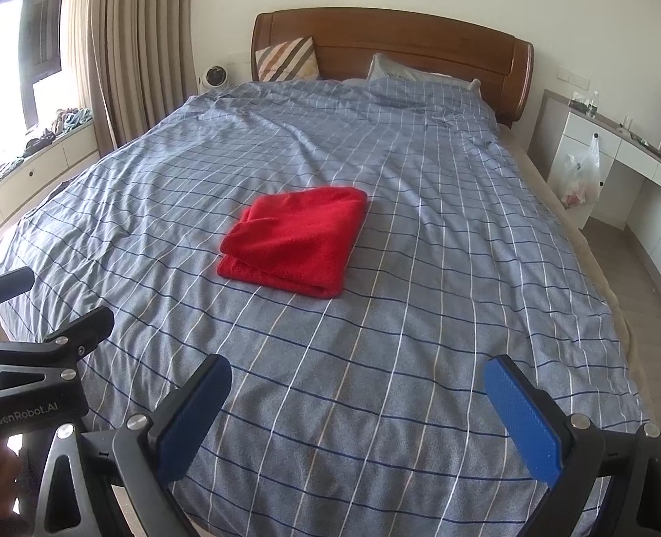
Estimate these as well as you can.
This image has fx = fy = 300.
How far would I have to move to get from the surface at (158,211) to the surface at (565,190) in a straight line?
184.9 cm.
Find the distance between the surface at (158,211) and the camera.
54.8 cm.
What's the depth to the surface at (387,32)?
136.2 cm.
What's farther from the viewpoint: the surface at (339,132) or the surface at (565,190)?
The surface at (565,190).
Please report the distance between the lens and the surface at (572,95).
124.6 cm.
